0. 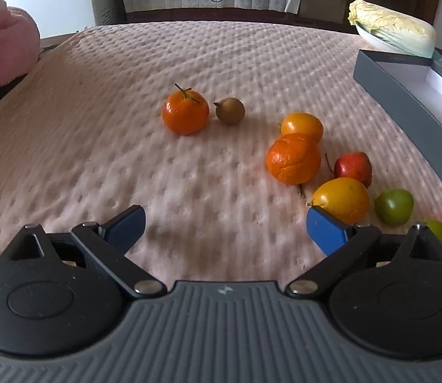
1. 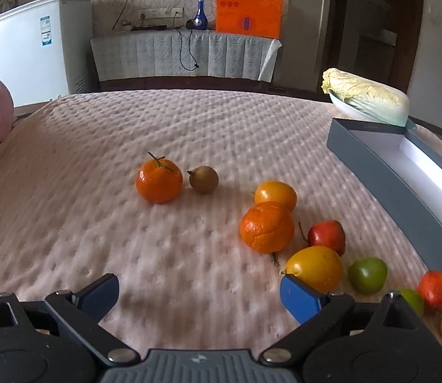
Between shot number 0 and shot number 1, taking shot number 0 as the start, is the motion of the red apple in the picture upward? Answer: no
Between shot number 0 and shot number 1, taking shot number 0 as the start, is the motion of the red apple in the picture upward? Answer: no
